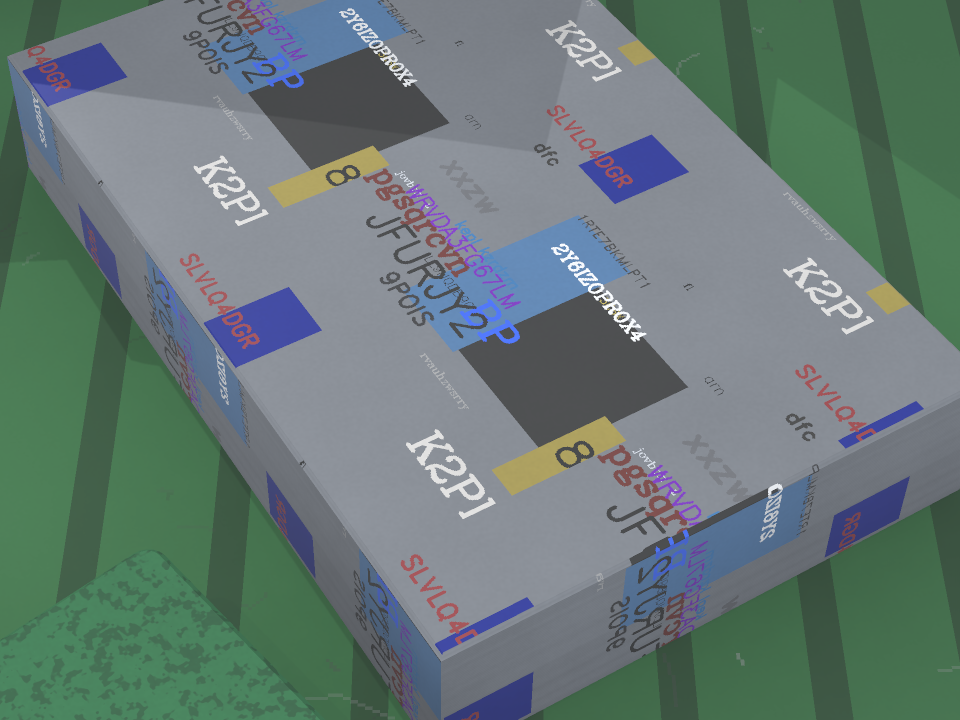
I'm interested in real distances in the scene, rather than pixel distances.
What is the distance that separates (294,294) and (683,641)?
90mm

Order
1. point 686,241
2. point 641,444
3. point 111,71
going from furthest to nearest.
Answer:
point 111,71
point 686,241
point 641,444

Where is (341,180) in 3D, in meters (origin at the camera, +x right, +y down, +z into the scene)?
(-0.025, -0.033, 0.386)

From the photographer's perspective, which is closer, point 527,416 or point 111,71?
point 527,416

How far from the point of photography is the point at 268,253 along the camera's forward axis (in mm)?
373

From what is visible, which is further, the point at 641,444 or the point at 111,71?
the point at 111,71

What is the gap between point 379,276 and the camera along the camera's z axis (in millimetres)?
369

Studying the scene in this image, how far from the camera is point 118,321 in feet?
1.323

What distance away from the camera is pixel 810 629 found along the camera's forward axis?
35.8 cm

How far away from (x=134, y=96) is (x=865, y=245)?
147 mm

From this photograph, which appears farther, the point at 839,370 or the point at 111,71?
the point at 111,71

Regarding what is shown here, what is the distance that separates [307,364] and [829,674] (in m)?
0.102

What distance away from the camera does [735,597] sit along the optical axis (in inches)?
14.05

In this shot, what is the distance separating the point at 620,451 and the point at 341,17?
0.400 ft

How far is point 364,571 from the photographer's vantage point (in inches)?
13.12

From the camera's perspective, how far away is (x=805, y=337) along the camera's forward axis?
361 mm

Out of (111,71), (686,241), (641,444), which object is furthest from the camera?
(111,71)

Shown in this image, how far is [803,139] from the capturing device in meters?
0.441

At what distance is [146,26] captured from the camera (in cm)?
41.4

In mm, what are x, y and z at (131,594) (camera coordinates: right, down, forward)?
(-54, 37, 327)

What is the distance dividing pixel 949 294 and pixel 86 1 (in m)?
0.200

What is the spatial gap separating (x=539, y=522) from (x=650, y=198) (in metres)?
0.078

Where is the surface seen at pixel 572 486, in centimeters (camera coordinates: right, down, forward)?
(1.5, 2.0, 33.8)
